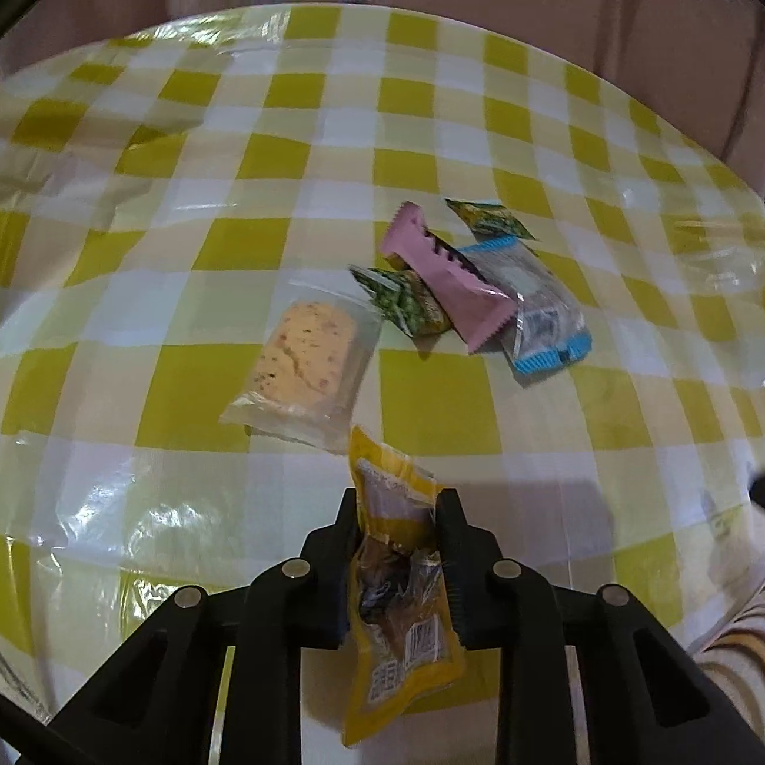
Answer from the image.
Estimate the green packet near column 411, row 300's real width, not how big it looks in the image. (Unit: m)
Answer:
Around 0.026 m across.
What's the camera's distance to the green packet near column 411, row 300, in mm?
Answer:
I'd estimate 172 mm.
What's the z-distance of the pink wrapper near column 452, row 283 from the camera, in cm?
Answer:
Looks like 16.6 cm.
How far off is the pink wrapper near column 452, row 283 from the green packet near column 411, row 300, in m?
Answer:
About 0.022 m.
